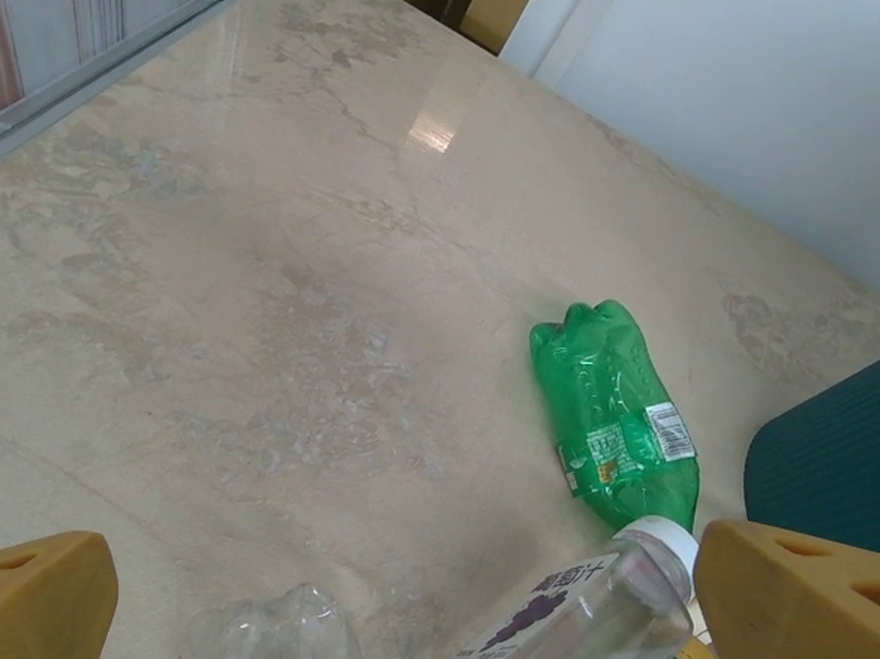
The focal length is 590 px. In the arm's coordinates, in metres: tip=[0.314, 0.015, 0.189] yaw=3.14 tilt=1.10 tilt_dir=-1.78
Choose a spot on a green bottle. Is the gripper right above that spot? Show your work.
Green bottle: pixel (628, 456)
Going straight down, the gripper lands at: (245, 654)
Gap right in the picture ~ 0.184 m
Gap up in the picture ~ 0.099 m
Picture right, in the arm's axes = (cos(yaw), sin(yaw)) = (cos(3.14), sin(3.14)) = (-1.000, 0.002)
Picture up, in the arm's axes = (-sin(yaw), cos(yaw)) = (-0.002, -1.000)
Move = gap right * picture right + gap up * picture up = 0.184 * (-1.000, 0.002) + 0.099 * (-0.002, -1.000) = (-0.184, -0.099) m
New position = tip + move = (0.314, 0.015) + (-0.184, -0.099) = (0.130, -0.084) m
Length of the move = sqrt((-0.184)**2 + (-0.099)**2) = 0.209 m
Lined up (within 0.02 m)? 0.209 >= 0.02, so no
